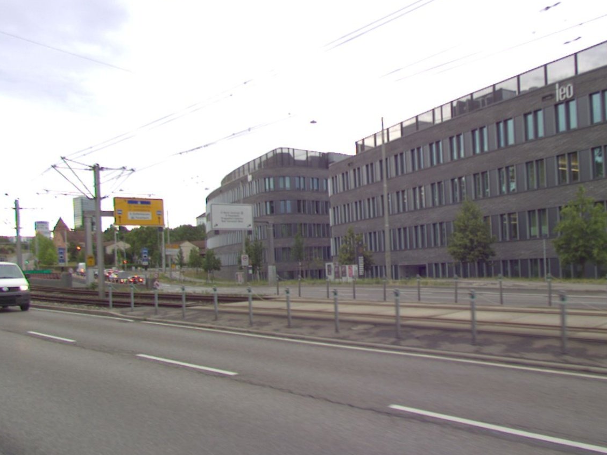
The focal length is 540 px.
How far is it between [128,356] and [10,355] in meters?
2.49

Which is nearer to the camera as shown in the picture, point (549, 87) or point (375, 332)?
point (549, 87)

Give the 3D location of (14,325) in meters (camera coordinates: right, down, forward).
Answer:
(-9.09, 3.06, 18.06)

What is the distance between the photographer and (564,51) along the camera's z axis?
3.50 feet

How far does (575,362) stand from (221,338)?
787 centimetres

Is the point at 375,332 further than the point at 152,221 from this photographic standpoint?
No

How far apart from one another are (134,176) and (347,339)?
2572 cm

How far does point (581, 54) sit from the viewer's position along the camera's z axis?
1.05 metres

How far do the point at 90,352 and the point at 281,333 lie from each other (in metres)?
4.02

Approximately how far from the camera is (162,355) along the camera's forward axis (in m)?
10.5

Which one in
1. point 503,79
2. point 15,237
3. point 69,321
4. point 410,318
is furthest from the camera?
point 15,237

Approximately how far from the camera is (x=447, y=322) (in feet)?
41.6

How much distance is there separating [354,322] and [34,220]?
45.6 meters

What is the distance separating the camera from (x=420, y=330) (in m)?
11.3

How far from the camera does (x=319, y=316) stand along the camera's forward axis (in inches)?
633

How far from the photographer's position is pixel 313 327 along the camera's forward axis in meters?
13.1

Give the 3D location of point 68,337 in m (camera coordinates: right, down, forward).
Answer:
(-5.83, 2.71, 14.08)

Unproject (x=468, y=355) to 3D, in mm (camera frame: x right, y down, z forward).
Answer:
(2777, 2092, 8686)

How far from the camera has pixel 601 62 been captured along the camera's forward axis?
1.02m

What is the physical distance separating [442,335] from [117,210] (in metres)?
44.4

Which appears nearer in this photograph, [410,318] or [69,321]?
[410,318]

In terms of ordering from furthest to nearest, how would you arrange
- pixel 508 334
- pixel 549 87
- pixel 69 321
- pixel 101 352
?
pixel 69 321 → pixel 101 352 → pixel 508 334 → pixel 549 87

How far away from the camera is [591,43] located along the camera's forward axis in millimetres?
1049
